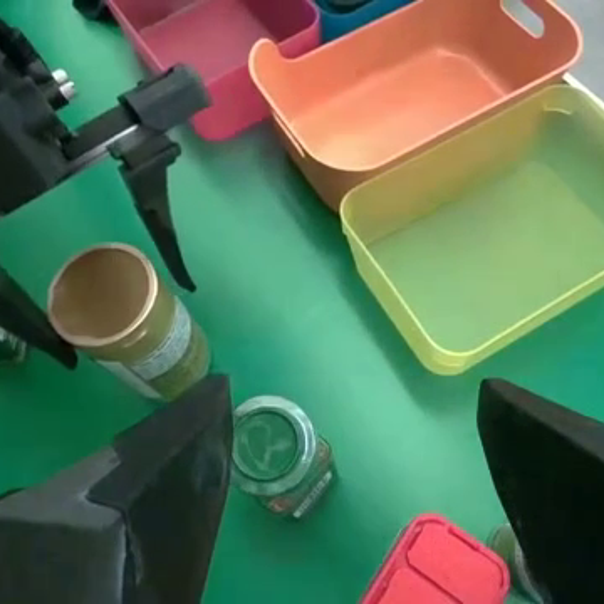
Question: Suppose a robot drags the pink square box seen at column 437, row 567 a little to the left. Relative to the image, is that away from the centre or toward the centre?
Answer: Toward the centre

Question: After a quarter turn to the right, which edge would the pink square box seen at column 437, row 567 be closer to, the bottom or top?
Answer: Bottom

